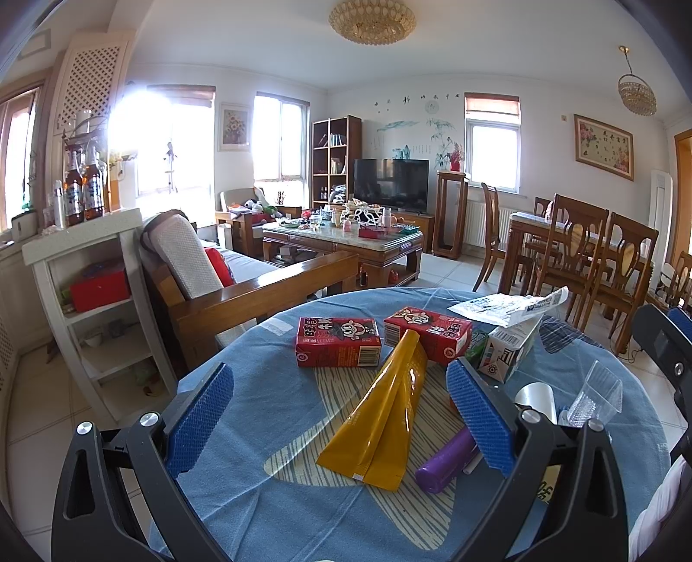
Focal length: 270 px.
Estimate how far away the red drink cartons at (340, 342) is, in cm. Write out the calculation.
Real size ≈ 8.8 cm
Edges: (295, 342), (381, 342)
Apparent size = 381 - 295 = 86 px
Distance = focal length · real size / apparent size = 270 · 8.8 / 86 = 27.6 cm
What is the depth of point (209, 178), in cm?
308.9
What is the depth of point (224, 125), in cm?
297.7
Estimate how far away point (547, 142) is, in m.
2.334
